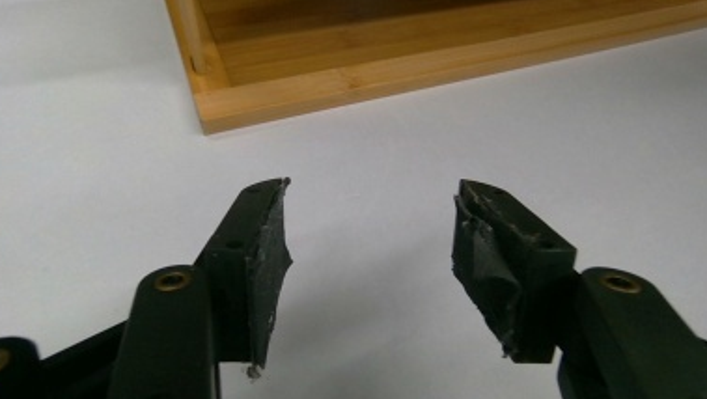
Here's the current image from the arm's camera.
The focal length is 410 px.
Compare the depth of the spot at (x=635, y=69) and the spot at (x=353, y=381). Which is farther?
The spot at (x=635, y=69).
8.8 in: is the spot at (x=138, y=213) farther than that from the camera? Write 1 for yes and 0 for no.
0
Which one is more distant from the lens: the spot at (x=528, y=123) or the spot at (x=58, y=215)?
The spot at (x=528, y=123).
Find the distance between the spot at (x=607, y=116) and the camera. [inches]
Around 9.3 in.
